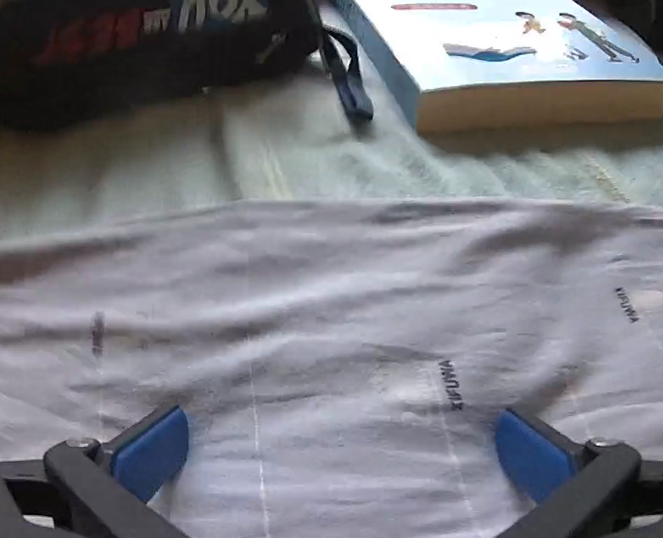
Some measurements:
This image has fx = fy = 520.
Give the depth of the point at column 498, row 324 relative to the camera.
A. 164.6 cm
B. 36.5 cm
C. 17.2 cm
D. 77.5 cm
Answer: C
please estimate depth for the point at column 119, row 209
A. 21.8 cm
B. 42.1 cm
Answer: A
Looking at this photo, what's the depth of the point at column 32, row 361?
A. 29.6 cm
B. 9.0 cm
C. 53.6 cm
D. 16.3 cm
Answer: D
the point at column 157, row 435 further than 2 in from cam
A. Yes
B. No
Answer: A
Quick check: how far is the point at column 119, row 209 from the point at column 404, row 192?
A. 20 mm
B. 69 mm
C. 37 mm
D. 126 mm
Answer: D
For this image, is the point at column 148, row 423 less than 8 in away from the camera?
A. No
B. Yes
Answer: B
